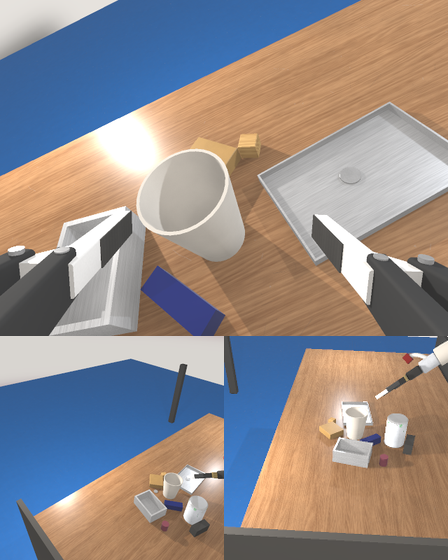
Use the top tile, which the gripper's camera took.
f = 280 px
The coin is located 21 cm from the end effector's fingertips.
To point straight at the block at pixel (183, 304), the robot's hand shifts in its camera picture down.
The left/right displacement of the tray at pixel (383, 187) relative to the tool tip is 17 cm to the right.
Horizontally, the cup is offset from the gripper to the left.
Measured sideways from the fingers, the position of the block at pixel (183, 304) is 4 cm to the left.
